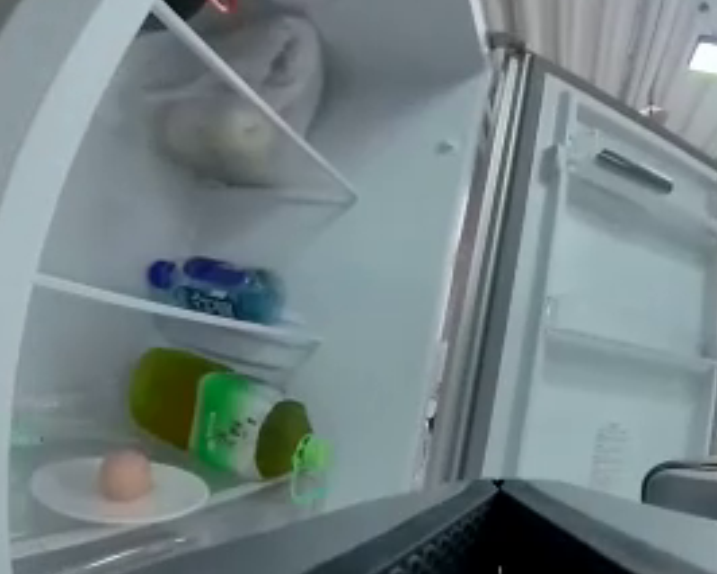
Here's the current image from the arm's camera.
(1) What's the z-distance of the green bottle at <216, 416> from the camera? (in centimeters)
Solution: 46.3
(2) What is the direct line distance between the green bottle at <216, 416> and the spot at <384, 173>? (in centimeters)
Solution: 36.5
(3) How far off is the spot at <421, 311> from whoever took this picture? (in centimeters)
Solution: 49.6
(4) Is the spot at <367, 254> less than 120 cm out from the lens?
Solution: yes
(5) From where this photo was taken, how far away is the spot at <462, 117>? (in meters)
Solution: 0.522
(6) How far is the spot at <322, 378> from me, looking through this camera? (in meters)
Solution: 0.537
